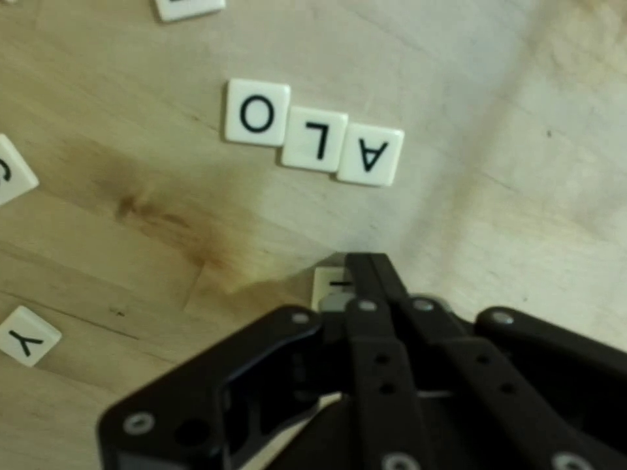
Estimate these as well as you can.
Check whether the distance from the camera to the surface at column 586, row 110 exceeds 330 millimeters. no
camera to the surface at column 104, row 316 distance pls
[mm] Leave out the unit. 172
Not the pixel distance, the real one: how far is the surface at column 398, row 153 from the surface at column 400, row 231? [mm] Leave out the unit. 29
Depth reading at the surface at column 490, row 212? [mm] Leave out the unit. 173
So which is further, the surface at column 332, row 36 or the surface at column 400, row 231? surface at column 400, row 231
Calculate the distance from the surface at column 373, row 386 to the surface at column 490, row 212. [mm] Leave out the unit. 104
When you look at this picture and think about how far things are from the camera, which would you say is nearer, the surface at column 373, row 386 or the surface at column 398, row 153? surface at column 373, row 386
